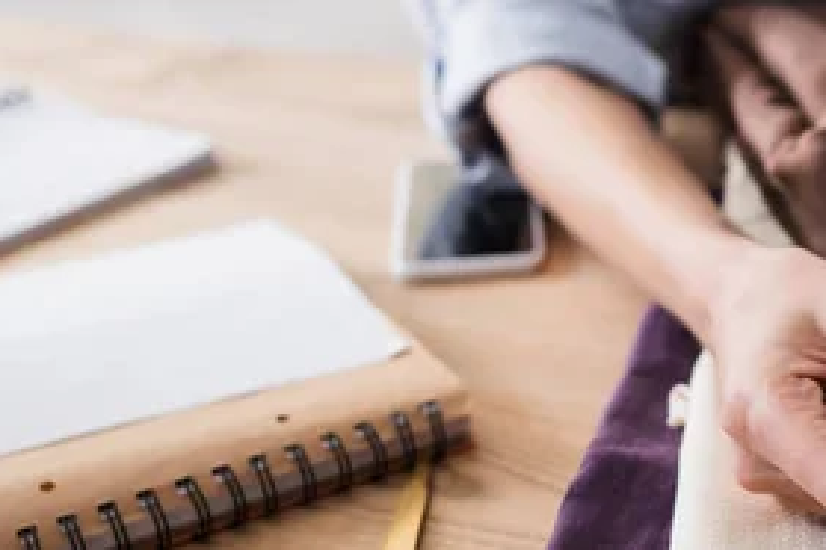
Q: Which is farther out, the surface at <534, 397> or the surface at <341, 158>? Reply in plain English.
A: The surface at <341, 158>, by depth.
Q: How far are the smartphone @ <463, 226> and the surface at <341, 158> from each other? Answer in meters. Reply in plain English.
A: approx 0.140 m
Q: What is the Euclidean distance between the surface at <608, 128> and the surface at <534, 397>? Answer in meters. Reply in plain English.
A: 0.150 m or so.
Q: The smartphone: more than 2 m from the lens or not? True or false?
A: False
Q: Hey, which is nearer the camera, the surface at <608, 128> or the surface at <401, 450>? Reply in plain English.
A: The closer one is the surface at <401, 450>.
